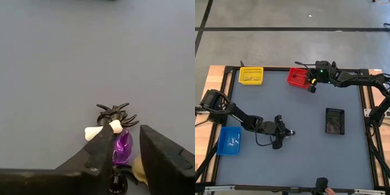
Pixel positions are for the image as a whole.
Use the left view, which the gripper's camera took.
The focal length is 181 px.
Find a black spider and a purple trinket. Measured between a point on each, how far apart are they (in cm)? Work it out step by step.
Black spider: at (114, 115), depth ≈ 12.4 cm
Purple trinket: at (121, 151), depth ≈ 10.9 cm
Difference in the image plane ≈ 2.1 cm
Depth difference = 12.4 - 10.9 = 1.5 cm
Distance = √(difference in the image plane² + depth difference²) = √(2.1² + 1.5²) = 2.6 cm
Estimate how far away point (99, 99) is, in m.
0.14
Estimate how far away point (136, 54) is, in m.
0.18
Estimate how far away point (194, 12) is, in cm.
24.3
